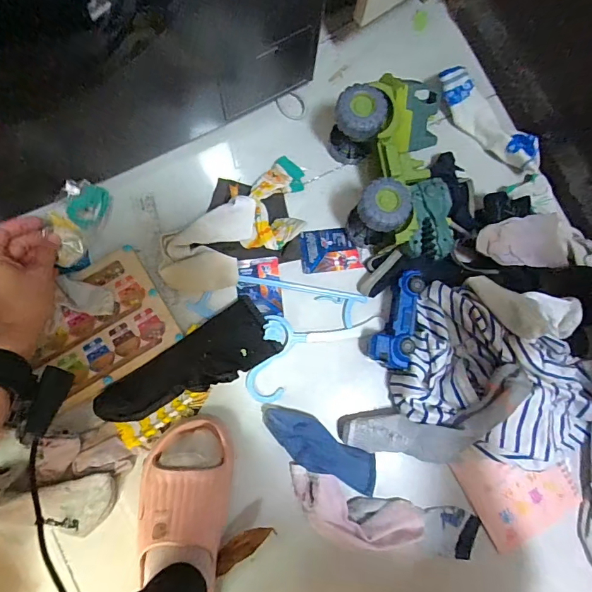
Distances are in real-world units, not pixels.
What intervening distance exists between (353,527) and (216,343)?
0.279 meters

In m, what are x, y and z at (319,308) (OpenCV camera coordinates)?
(0.031, 0.017, 0.566)

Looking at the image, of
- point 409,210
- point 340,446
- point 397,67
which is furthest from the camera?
point 397,67

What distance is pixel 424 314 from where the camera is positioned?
1.802ft

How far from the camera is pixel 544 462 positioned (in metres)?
0.536

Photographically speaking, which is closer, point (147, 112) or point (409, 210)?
point (409, 210)

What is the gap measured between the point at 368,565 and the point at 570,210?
541 mm

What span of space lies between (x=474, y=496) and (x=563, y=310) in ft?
0.854

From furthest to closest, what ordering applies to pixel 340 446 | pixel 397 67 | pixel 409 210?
1. pixel 397 67
2. pixel 340 446
3. pixel 409 210

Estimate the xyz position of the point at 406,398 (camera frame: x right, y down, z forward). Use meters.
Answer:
(0.135, 0.125, 0.516)

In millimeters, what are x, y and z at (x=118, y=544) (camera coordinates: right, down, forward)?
(-249, 350, 594)

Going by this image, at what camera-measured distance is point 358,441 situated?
527 millimetres

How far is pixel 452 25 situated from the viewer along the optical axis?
0.639 metres

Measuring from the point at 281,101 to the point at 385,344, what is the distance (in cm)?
36.9

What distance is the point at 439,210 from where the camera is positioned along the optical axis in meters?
0.519

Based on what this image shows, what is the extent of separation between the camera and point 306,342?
0.557m

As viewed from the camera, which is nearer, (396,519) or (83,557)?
(396,519)

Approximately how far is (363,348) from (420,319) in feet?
0.270

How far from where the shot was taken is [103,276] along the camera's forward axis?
0.550m

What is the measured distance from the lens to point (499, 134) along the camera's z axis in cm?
59.7

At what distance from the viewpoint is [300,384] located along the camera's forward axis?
558 millimetres

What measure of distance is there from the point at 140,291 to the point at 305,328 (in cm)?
21.9

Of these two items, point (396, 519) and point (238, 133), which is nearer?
point (396, 519)
